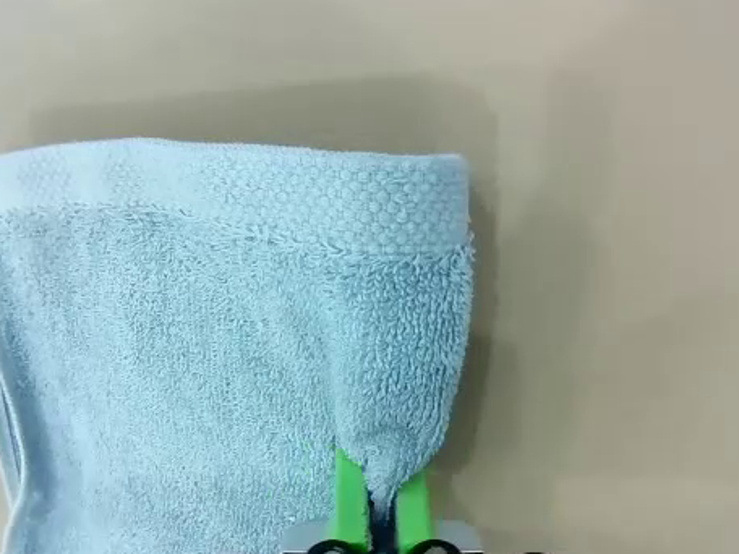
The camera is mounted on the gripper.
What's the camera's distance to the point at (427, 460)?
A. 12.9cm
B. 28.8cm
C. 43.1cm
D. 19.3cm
A.
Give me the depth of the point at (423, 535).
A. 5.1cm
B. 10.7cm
B.
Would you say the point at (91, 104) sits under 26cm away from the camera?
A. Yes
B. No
A.
